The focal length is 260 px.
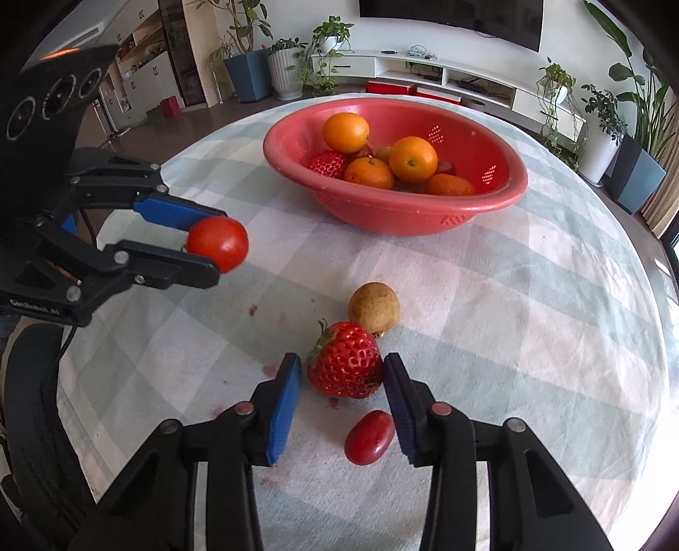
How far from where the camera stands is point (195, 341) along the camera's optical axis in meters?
0.14

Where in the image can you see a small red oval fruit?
(368, 437)

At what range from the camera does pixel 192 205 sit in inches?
4.83

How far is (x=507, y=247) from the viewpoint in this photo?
16.6cm

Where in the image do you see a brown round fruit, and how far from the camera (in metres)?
(374, 307), 0.124 metres

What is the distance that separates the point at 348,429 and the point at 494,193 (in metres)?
0.14

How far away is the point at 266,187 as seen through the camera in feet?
0.71

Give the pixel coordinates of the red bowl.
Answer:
[395,211]

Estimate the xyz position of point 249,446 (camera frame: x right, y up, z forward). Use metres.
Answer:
(-0.028, -0.046, 0.066)

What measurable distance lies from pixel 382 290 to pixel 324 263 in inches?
2.07

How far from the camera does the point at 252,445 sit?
6.7 centimetres

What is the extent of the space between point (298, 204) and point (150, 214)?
11.7cm

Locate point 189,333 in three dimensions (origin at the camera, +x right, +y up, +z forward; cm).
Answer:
(-9.6, -2.5, 14.4)

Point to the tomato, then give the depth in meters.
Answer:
(217, 243), 0.112 meters

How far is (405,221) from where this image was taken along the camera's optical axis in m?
0.14

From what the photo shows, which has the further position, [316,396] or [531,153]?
[531,153]

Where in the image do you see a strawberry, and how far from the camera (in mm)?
(345, 360), 103 mm

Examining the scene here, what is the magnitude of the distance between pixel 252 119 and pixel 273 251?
309mm

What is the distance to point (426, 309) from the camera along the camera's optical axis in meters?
0.14

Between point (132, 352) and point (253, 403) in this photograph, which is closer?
point (253, 403)

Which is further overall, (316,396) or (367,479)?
(316,396)

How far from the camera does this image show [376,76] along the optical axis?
138.5cm
